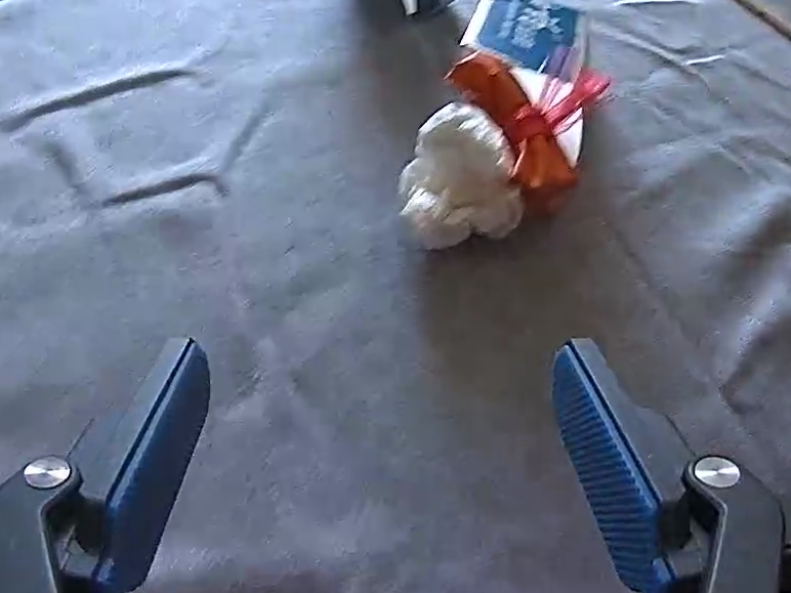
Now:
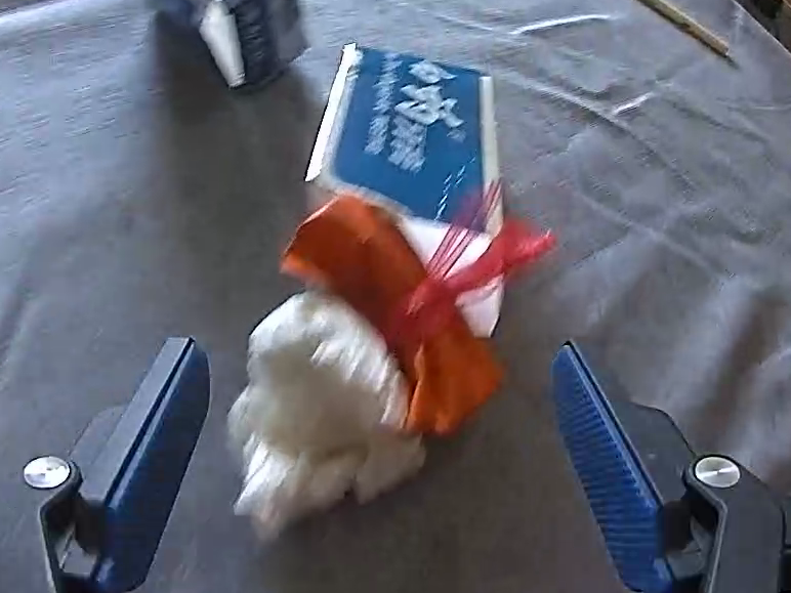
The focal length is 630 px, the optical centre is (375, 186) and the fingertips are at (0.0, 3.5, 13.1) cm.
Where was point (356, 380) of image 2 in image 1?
[483, 141]
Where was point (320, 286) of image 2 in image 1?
[464, 97]
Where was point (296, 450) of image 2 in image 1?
[441, 190]
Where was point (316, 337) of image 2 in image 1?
[461, 118]
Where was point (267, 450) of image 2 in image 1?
[424, 190]
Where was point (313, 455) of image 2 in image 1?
[450, 201]
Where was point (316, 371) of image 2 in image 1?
[459, 136]
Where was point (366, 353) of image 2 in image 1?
[490, 130]
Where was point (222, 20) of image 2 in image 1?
out of view
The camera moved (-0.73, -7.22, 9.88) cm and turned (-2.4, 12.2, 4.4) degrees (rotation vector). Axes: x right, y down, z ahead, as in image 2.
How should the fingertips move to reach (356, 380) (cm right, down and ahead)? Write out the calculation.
Same point in image 1: (483, 141)
Lens distortion: small
Corrected for the turn = (483, 141) rotated by (2.4, -12.2, -4.4) degrees = (343, 112)
Shift in y = 112 - 380 = -268 px
Pixels from centre = 112 - 186 = -74 px
Depth = (focal length * move down - pixels from centre * move ahead) / shift = (630 * (-7.22) - (-74) * 9.88) / (-268) = (-4548.6 - (-731.12)) / (-268) = -3817.48 / (-268) = 14.2 cm
Right of the camera = (x - centre x) * depth / focal length = (356 - 375) * 14.2 / 630 = -0.4 cm
Down from the camera = (y - centre y) * depth / focal length = (380 - 186) * 14.2 / 630 = 4.4 cm
Offset = (right, down, depth) - fingertips = (-0.4, 4.4, 14.2) - (0.0, 3.5, 13.1) = (-0.4, 0.9, 1.1) cm
Between the fingers? maybe
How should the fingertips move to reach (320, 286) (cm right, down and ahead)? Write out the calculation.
Same point in image 1: (464, 97)
Lens distortion: small
Corrected for the turn = (464, 97) rotated by (2.4, -12.2, -4.4) degrees = (321, 69)
Shift in y = 69 - 286 = -217 px
Pixels from centre = 69 - 186 = -117 px
Depth = (focal length * move down - pixels from centre * move ahead) / shift = (630 * (-7.22) - (-117) * 9.88) / (-217) = (-4548.6 - (-1155.96)) / (-217) = -3392.64 / (-217) = 15.6 cm
Right of the camera = (x - centre x) * depth / focal length = (320 - 375) * 15.6 / 630 = -1.4 cm
Down from the camera = (y - centre y) * depth / focal length = (286 - 186) * 15.6 / 630 = 2.5 cm
Offset = (right, down, depth) - fingertips = (-1.4, 2.5, 15.6) - (0.0, 3.5, 13.1) = (-1.4, -1.0, 2.5) cm
Between the fingers? no
